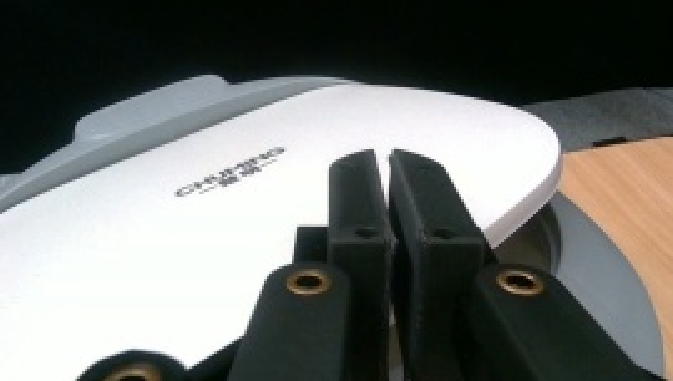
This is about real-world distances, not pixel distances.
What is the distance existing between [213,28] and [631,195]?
3.076 ft

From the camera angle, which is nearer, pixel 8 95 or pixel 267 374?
pixel 267 374

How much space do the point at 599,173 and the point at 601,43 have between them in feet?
3.158

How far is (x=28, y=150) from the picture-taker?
4.290 ft

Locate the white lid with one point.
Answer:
(178, 237)

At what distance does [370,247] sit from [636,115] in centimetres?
169.1

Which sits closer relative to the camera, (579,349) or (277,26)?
(579,349)

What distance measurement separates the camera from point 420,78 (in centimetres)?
135.3

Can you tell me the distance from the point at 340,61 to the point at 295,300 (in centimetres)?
126.3

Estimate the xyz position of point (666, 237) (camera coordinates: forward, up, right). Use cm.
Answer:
(49.3, -4.3, 29.8)

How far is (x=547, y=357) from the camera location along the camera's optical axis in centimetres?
6.0

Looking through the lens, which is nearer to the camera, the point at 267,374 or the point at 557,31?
the point at 267,374

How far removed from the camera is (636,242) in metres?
0.492

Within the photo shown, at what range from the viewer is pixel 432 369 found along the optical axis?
0.084 metres

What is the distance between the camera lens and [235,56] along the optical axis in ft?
4.076

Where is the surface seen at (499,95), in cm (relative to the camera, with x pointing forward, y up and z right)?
(142.9, 25.1, 43.0)

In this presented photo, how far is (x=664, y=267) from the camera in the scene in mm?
466

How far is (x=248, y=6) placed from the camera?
1170mm
